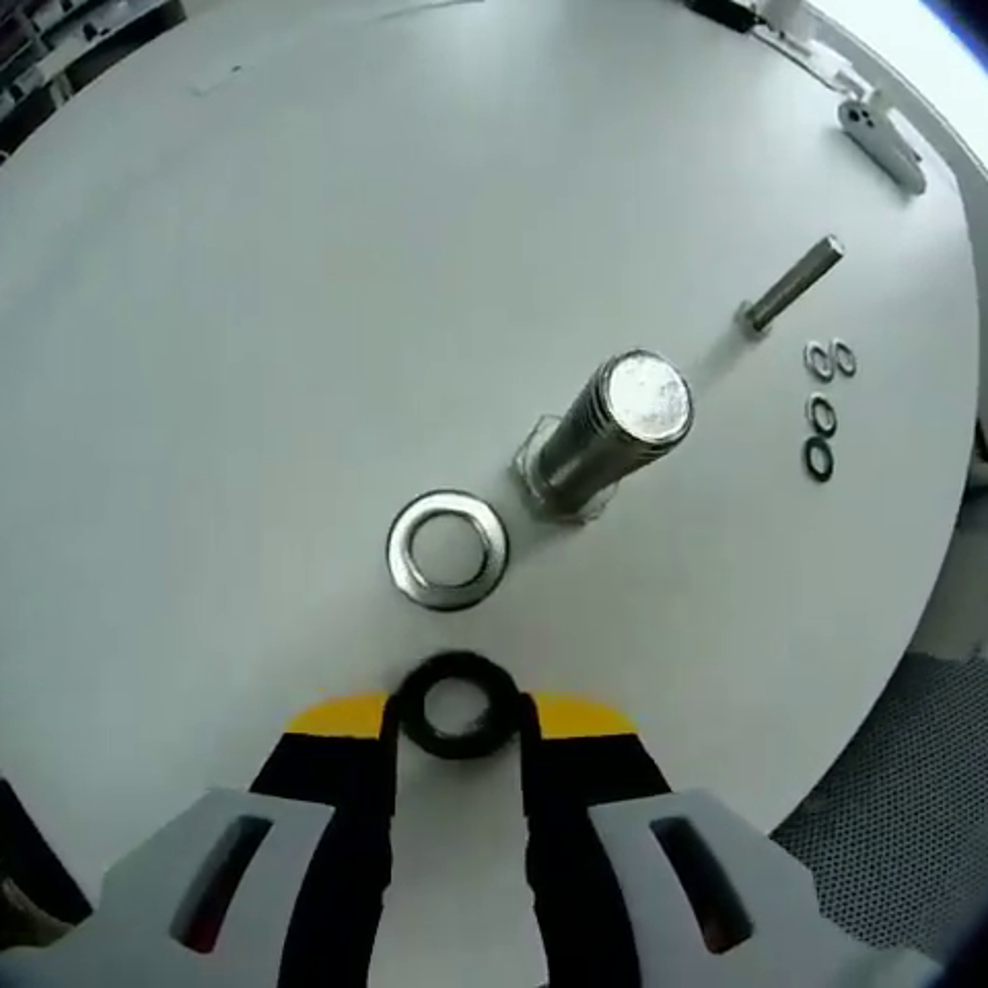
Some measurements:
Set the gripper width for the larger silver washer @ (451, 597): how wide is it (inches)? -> About 1.4 in, judging by the image.
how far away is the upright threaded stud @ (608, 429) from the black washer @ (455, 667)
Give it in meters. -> About 0.084 m apart.
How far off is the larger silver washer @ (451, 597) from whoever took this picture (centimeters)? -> Depth: 12.8 cm.
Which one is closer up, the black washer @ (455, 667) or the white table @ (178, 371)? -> The nearer one is the black washer.
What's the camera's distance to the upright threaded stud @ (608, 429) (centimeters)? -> Maybe 7.0 cm.
